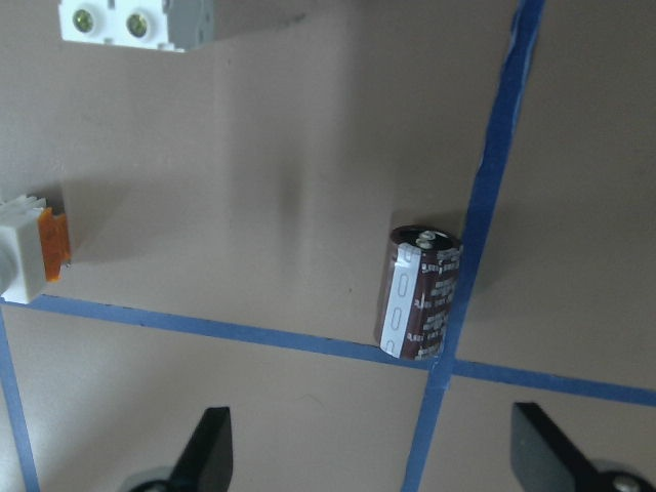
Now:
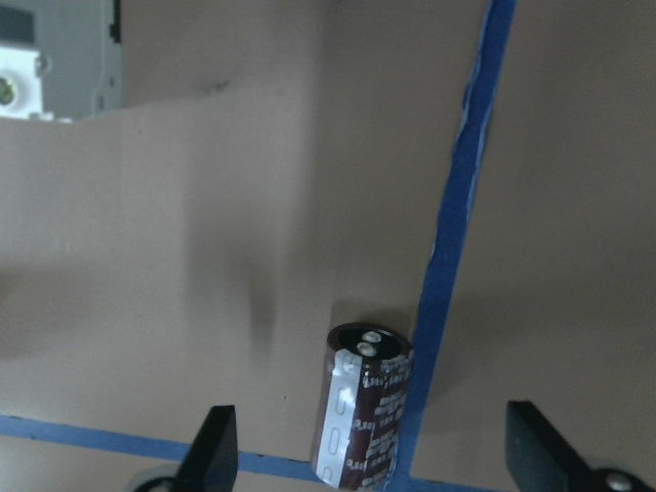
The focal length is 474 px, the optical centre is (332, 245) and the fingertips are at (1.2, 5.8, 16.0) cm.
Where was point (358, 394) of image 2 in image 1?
[418, 278]
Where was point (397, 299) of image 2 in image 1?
[448, 205]
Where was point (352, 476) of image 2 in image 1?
[411, 346]
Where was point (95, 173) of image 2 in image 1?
[192, 98]
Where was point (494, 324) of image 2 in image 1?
[532, 227]
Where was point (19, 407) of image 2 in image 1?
[130, 299]
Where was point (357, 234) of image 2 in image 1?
[414, 148]
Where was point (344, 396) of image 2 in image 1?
[406, 280]
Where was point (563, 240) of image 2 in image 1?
[597, 153]
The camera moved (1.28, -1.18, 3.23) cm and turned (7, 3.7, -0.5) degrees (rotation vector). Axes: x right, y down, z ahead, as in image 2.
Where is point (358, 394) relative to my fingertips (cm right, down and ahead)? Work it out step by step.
Same point in image 1: (418, 278)
Lens distortion: small
With the camera's turn undone = (418, 278) rotated by (-7, -3.7, 0.5) degrees = (387, 337)
Disparity in y = 337 - 394 = -57 px
Pixels from centre = 337 - 245 = 92 px
Depth = (focal length * move down - pixels from centre * move ahead) / disparity = (474 * (-1.18) - 92 * 3.23) / (-57) = (-559.32 - 297.16) / (-57) = -856.48 / (-57) = 15.0 cm
Right of the camera = (x - centre x) * depth / focal length = (358 - 332) * 15.0 / 474 = 0.8 cm
Down from the camera = (y - centre y) * depth / focal length = (394 - 245) * 15.0 / 474 = 4.7 cm
Offset = (right, down, depth) - fingertips = (0.8, 4.7, 15.0) - (1.2, 5.8, 16.0) = (-0.4, -1.1, -1.0) cm
Between the fingers? maybe
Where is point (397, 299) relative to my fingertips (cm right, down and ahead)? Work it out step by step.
Same point in image 1: (448, 205)
Lens distortion: small
With the camera's turn undone = (448, 205) rotated by (-7, -3.7, 0.5) degrees = (416, 264)
Disparity in y = 264 - 299 = -35 px
Pixels from centre = 264 - 245 = 19 px
Depth = (focal length * move down - pixels from centre * move ahead) / disparity = (474 * (-1.18) - 19 * 3.23) / (-35) = (-559.32 - 61.37) / (-35) = -620.69 / (-35) = 17.7 cm
Right of the camera = (x - centre x) * depth / focal length = (397 - 332) * 17.7 / 474 = 2.4 cm
Down from the camera = (y - centre y) * depth / focal length = (299 - 245) * 17.7 / 474 = 2.0 cm
Offset = (right, down, depth) - fingertips = (2.4, 2.0, 17.7) - (1.2, 5.8, 16.0) = (1.2, -3.8, 1.7) cm
Between the fingers? no
